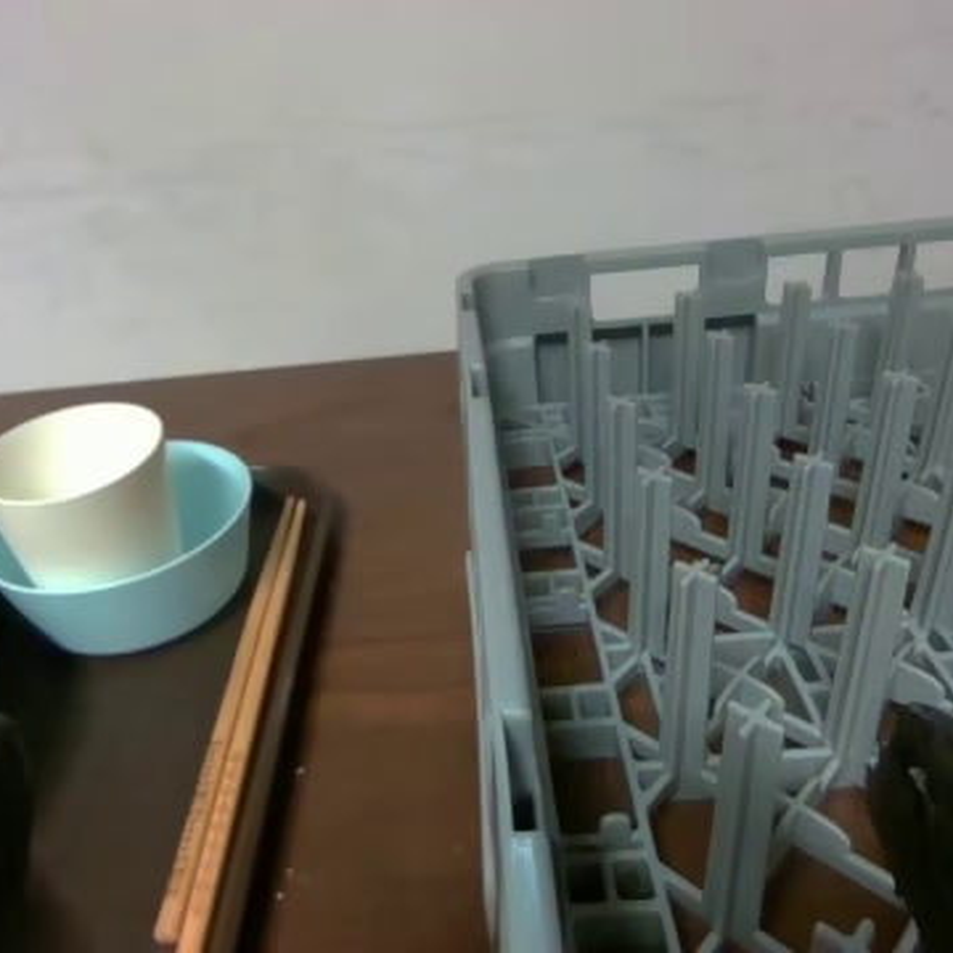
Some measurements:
Prompt: To slide the white cup to the horizontal centre of the photo, which way should it move, right or left?
A) left
B) right
Response: B)

Prompt: If an object sitting exactly at the photo's centre swapped places with the white cup, which way would that object move, left or right?
A) right
B) left
Response: B)

